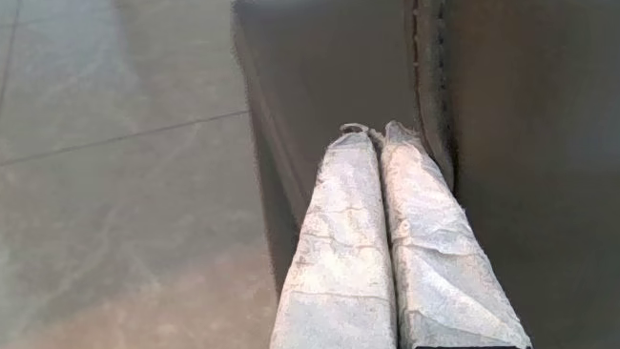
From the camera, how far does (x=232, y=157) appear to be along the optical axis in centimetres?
119.4

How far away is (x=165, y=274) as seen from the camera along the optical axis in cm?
99.4

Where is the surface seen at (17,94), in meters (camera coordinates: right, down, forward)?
(-0.633, -0.172, 1.360)

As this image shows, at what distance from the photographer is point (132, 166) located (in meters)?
1.18

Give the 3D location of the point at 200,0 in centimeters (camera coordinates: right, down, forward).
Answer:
(-28.5, -45.8, 165.0)

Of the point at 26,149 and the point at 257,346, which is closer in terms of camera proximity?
the point at 257,346

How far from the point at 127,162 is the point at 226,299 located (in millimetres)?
389

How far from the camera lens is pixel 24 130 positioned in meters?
1.27

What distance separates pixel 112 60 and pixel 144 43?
9.6cm

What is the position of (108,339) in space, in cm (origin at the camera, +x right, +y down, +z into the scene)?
(-29.4, 24.4, 90.9)

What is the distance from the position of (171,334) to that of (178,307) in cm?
4.7

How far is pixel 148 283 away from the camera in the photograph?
983 mm

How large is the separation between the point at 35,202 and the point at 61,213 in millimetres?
61

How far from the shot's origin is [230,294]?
0.96m

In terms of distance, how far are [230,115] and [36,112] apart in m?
0.41

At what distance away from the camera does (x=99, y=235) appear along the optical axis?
1060 millimetres

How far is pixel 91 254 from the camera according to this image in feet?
3.38

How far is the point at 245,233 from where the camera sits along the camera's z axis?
1.05 meters

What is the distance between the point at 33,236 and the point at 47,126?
1.011ft
